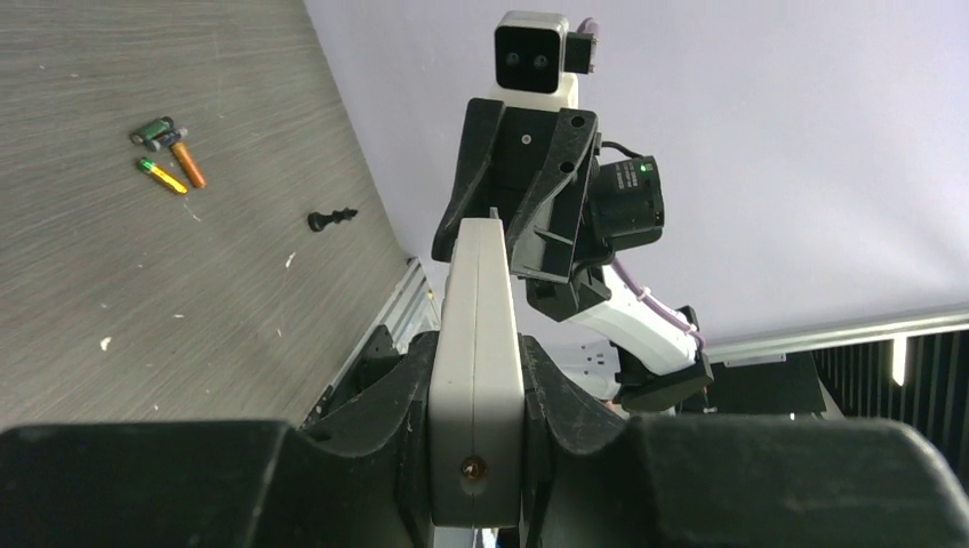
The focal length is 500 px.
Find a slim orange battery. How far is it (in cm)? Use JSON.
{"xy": [179, 148], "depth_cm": 44.2}
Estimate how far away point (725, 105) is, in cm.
71.9
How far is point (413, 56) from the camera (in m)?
0.745
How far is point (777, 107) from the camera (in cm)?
71.0
